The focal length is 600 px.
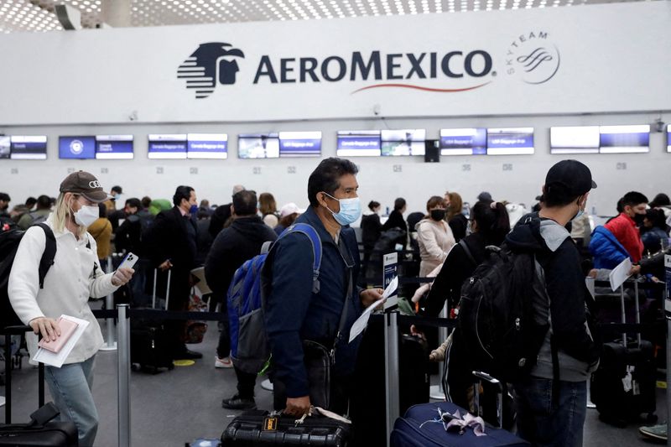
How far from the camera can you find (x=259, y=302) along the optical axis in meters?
2.45

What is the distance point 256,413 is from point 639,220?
217 inches

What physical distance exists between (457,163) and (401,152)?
47.4 inches

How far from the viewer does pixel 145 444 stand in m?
4.00

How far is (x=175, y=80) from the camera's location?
44.5 feet

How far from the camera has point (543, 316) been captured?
2205 mm

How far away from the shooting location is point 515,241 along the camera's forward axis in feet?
7.44

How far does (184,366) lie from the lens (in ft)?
20.0

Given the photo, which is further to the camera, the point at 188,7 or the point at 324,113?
the point at 188,7

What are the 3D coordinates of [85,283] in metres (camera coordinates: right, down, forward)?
(-1.18, 0.28, 2.84)

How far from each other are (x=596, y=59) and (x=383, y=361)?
10595 millimetres

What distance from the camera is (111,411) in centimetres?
470

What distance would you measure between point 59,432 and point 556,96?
38.6 feet

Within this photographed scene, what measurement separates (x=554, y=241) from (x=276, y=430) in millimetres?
1203

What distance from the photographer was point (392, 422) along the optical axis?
3.43 meters

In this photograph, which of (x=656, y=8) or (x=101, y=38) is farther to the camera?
(x=101, y=38)

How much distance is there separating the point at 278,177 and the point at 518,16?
6.03 metres

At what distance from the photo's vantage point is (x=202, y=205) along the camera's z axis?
11883mm

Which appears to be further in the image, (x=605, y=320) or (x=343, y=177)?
(x=605, y=320)

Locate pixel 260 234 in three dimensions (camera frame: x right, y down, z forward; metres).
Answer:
(-0.64, 0.09, 5.17)

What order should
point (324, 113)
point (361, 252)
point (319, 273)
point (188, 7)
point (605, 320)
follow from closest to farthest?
point (319, 273) → point (605, 320) → point (361, 252) → point (324, 113) → point (188, 7)

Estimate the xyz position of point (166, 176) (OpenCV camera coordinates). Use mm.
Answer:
(-3893, -1082, 13922)

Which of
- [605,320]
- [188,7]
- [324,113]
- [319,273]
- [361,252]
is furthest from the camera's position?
[188,7]
